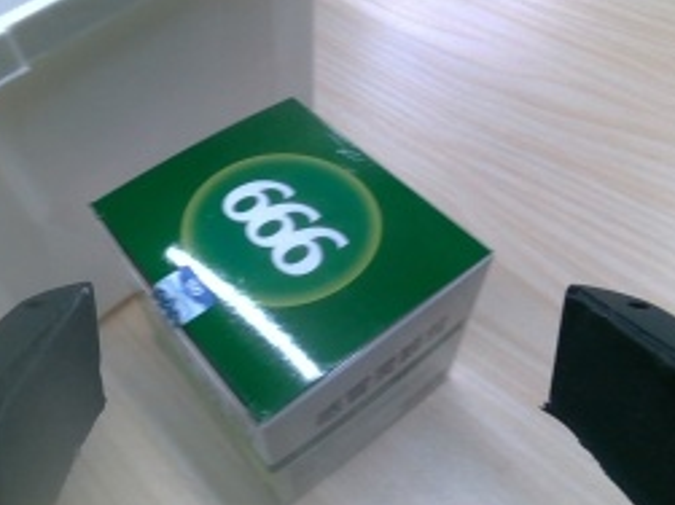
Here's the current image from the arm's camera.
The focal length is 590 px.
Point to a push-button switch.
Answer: This image doesn't seem to have a push-button switch in it.
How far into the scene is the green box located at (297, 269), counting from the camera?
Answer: 0.150 m
